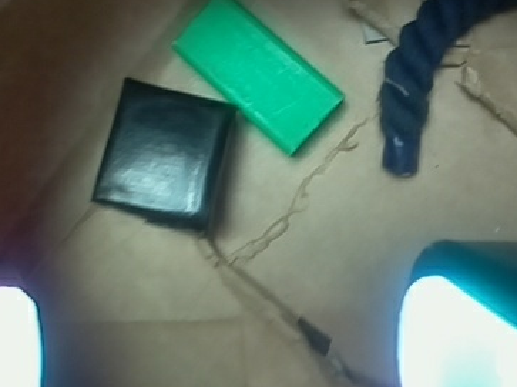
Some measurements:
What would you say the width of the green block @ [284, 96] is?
0.029 metres
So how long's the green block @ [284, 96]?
0.060 metres or so.
